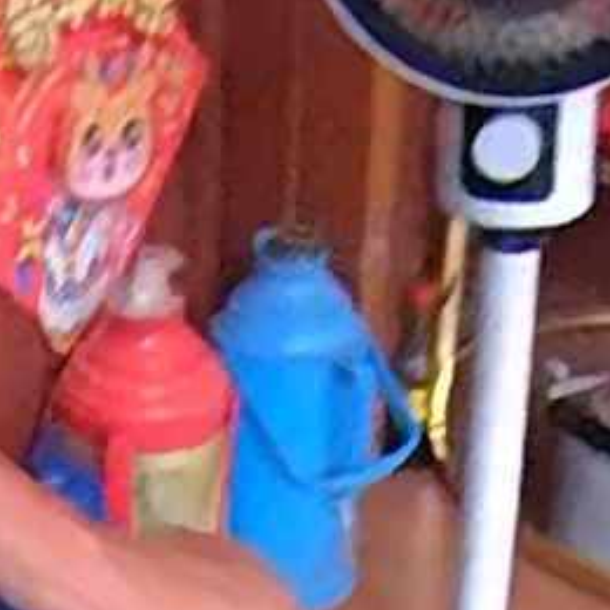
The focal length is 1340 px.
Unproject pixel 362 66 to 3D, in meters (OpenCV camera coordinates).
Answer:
(0.053, -0.220, 1.240)

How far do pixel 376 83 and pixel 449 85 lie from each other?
506 mm

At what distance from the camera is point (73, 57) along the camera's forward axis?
1049mm

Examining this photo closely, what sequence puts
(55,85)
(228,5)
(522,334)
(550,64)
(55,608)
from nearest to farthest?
(55,608), (550,64), (522,334), (55,85), (228,5)

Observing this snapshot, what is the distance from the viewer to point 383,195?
4.271ft

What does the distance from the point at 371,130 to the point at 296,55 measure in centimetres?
10.2

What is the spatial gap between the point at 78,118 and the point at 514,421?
1.397 ft

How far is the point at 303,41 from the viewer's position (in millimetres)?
1266

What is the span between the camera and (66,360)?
109.7cm

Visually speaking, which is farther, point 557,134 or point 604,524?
point 604,524

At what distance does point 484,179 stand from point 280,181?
0.533 metres

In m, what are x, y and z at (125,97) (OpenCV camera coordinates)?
(-0.153, -0.177, 1.136)

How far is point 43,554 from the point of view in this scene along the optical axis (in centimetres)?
50.5

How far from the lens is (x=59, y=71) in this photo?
104.2 centimetres

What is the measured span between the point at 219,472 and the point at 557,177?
1.438 feet

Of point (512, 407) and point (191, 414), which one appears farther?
point (191, 414)

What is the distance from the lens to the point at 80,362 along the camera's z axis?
107.8 cm

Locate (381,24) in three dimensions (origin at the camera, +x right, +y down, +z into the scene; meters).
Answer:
(0.041, -0.153, 0.732)

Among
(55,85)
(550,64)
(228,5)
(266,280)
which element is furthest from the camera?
(228,5)

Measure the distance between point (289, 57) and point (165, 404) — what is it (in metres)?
0.398

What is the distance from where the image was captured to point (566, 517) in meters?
1.384

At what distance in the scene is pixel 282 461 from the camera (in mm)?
1193
